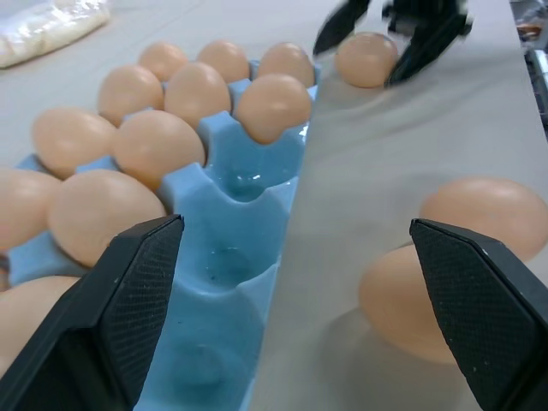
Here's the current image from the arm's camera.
Weighing the point at (117, 212) against the point at (245, 220) for camera distance, the nearer is the point at (117, 212).
The depth at the point at (48, 331) is 5.5 centimetres.
The z-distance from the camera to the point at (162, 231) is 8.7 centimetres.
Between the point at (50, 284) and the point at (343, 41), the one that lies farther from the camera is the point at (343, 41).
